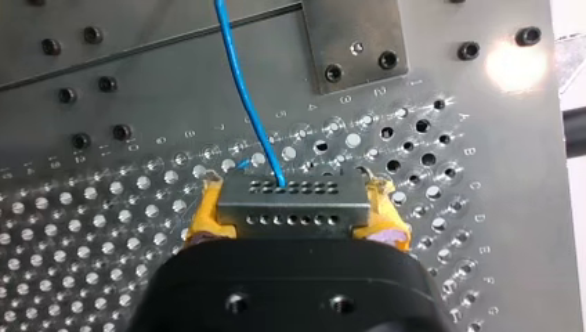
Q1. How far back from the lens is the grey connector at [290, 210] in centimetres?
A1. Around 11.8 centimeters.

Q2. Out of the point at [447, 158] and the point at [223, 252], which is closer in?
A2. The point at [223, 252].

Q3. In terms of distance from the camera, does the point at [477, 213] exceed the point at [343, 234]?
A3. Yes.

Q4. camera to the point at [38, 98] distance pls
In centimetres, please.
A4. Around 27.5 centimeters.

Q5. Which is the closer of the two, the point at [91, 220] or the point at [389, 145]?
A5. The point at [389, 145].

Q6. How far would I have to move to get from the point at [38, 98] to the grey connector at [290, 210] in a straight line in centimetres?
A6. Around 23.7 centimeters.

